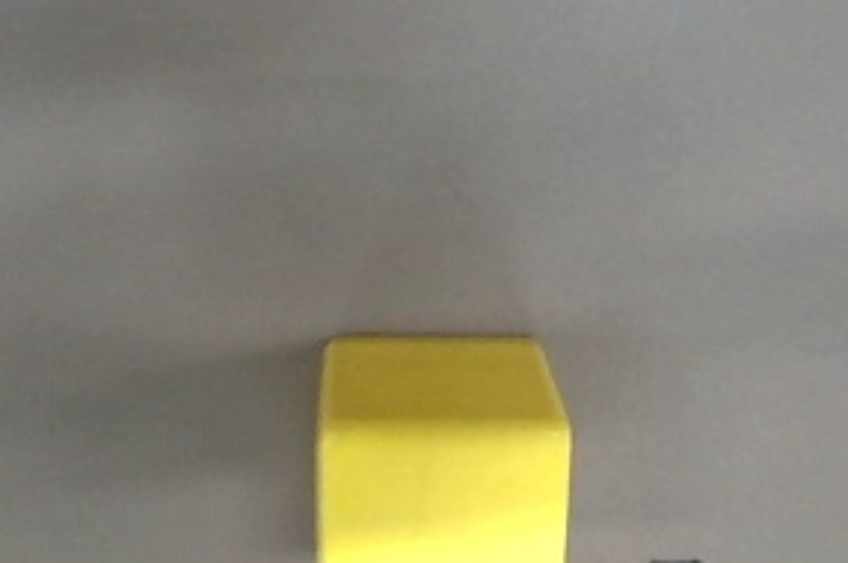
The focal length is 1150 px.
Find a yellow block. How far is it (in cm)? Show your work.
Pixel: (443, 460)
Edge pixels: (318, 493), (567, 493)
Apparent size = 567 − 318 = 249 px
Physical size ≈ 4.9 cm
Depth = focal length × physical size / apparent size = 1150 × 4.9 / 249 = 22.6 cm
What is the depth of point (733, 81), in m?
0.259
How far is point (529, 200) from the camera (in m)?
0.265
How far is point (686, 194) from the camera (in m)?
0.265
